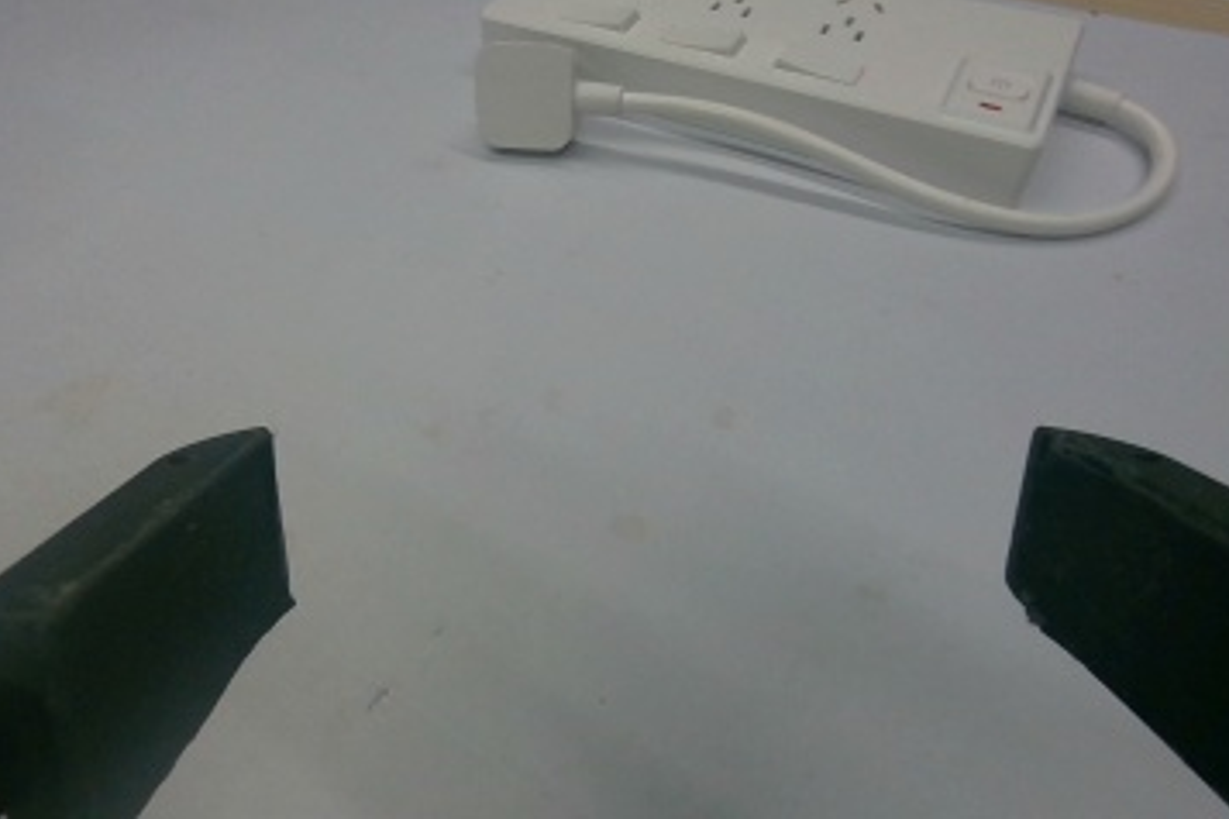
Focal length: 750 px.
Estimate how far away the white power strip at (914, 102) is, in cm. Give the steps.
Actual size ≈ 25.1 cm
Edges: (488, 31), (1170, 145)
Size in the image = √((1170 − 488)² + (145 − 31)²) = 691 px
Depth = focal length × actual size / size in the image = 750 × 25.1 / 691 = 27.2 cm
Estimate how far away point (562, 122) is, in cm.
26.8
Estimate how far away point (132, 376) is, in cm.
22.7
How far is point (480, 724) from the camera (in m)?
0.16
